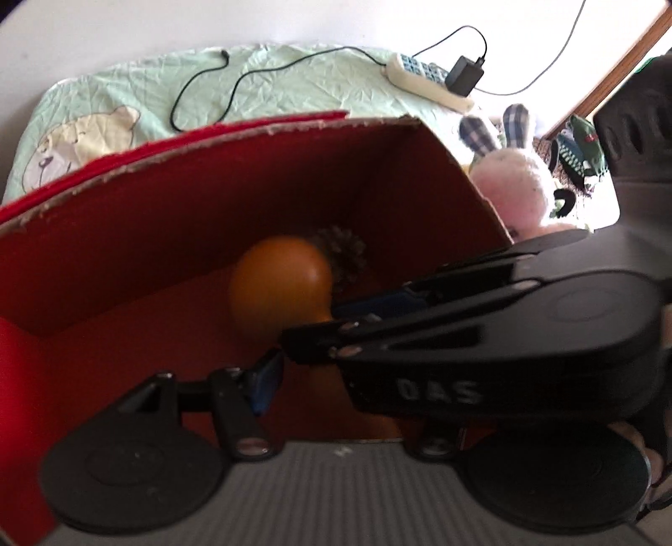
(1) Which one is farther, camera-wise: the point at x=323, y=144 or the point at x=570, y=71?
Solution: Of the point at x=323, y=144 and the point at x=570, y=71, the one sitting further away is the point at x=570, y=71.
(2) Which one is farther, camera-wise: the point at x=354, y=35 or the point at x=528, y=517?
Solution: Of the point at x=354, y=35 and the point at x=528, y=517, the one sitting further away is the point at x=354, y=35.
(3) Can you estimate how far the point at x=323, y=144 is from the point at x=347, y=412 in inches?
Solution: The segment joining the point at x=347, y=412 and the point at x=323, y=144 has a length of 6.9 inches.
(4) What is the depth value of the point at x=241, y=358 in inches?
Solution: The point at x=241, y=358 appears at a camera distance of 8.1 inches.
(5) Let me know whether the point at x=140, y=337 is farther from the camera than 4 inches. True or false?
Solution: True
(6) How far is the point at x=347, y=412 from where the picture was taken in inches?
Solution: The distance between the lens and the point at x=347, y=412 is 8.3 inches.
